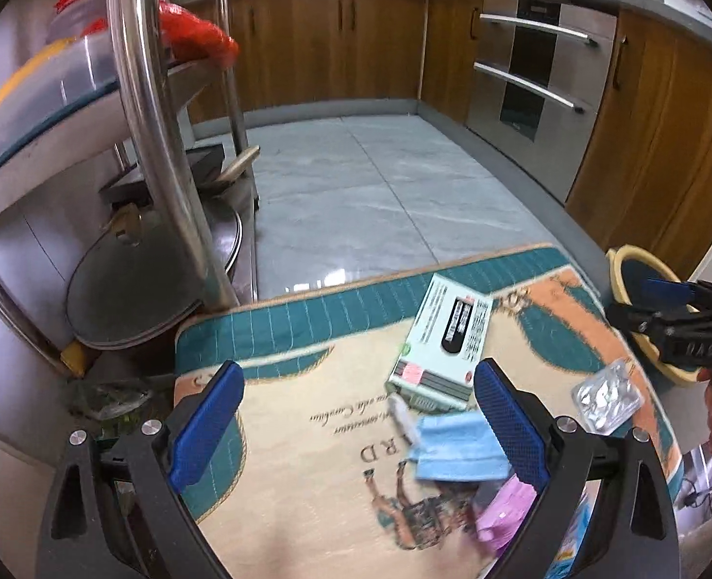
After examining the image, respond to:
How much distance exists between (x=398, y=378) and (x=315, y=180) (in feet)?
2.710

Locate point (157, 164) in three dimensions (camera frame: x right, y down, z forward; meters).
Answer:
(-0.145, -0.090, 0.168)

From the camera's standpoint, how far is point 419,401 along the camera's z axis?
0.758 feet

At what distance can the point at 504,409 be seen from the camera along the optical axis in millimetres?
84

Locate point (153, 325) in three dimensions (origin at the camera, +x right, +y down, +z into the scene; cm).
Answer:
(-23.4, 4.3, 28.6)

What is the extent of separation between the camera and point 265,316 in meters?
0.285

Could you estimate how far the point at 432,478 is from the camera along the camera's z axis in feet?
0.603

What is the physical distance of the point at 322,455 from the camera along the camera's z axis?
208mm

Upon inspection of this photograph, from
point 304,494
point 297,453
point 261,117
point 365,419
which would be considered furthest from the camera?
point 261,117

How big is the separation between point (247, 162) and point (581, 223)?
86.9cm

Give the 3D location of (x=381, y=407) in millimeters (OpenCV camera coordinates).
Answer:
(22, 99, 236)

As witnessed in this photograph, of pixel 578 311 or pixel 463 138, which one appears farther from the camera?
pixel 463 138

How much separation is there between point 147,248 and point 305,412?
13.34 inches

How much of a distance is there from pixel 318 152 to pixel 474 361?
1042mm

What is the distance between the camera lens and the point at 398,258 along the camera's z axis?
0.688 m

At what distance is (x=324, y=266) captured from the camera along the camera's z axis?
0.670 metres

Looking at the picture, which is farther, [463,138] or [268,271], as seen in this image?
[463,138]

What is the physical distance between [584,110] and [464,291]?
70.3 cm

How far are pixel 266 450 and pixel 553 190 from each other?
94.2 centimetres

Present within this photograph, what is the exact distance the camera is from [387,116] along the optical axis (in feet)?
4.613

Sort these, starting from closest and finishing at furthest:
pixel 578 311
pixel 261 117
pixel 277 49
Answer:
pixel 578 311
pixel 277 49
pixel 261 117

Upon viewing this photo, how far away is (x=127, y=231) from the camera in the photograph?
311 millimetres

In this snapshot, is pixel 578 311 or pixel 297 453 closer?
pixel 297 453
